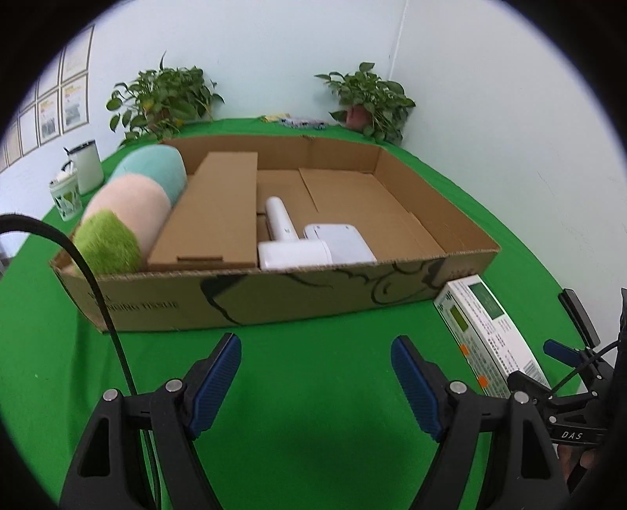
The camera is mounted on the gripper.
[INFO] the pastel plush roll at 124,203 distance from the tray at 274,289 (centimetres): 14
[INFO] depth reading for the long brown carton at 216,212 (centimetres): 20
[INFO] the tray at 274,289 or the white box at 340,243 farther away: white box
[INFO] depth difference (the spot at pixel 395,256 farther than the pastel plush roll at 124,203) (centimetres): 17
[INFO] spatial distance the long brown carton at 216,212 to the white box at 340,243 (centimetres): 14
